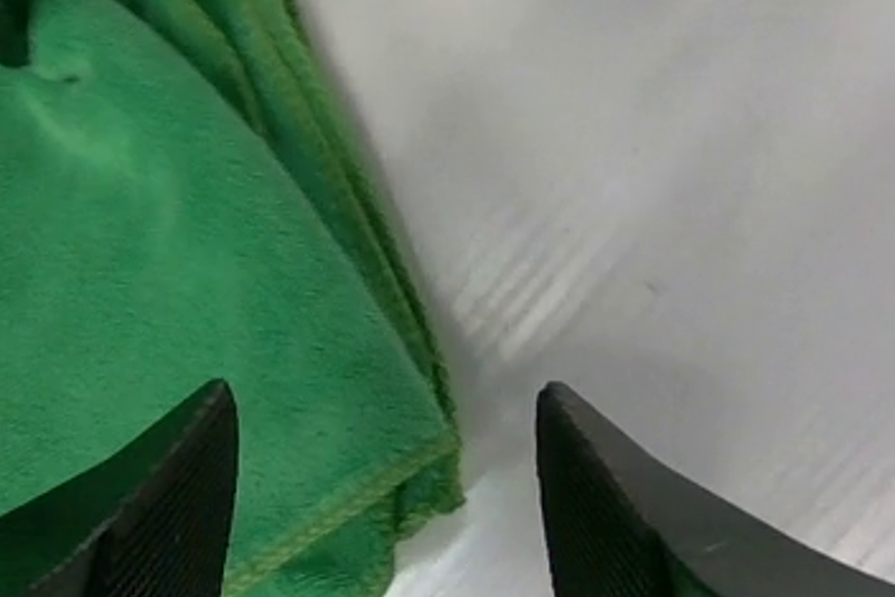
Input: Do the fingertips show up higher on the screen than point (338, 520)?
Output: Yes.
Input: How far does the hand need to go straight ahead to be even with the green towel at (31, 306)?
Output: 5.3 cm.
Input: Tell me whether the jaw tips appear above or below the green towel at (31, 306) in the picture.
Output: Below.
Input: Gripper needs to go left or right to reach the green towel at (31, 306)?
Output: Left.
